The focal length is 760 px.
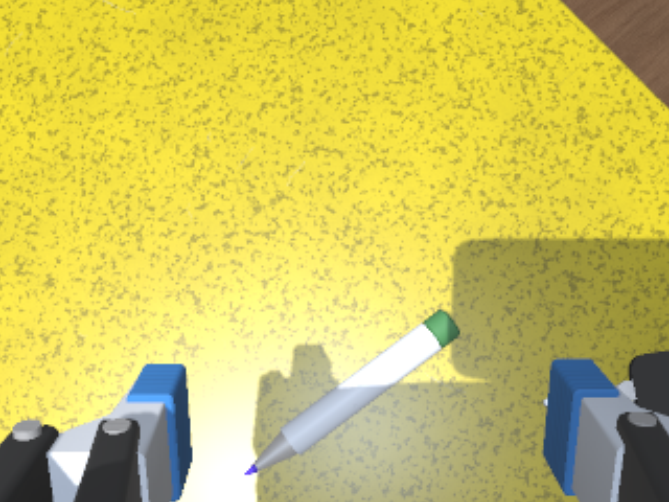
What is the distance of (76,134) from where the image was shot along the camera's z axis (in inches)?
11.60

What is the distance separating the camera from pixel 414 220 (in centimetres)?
28.3

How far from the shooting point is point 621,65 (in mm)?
294

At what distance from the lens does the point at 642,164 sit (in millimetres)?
285

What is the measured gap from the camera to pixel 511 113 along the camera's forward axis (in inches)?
11.45

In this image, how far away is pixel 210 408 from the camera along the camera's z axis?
269 millimetres

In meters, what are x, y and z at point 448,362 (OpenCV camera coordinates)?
(0.041, 0.040, 0.270)

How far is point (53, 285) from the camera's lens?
0.923 ft

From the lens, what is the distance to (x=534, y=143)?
11.34 inches

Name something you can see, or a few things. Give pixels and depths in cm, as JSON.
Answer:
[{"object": "key", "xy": [665, 383], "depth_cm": 26.3}, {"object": "marker", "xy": [358, 390], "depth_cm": 25.8}]
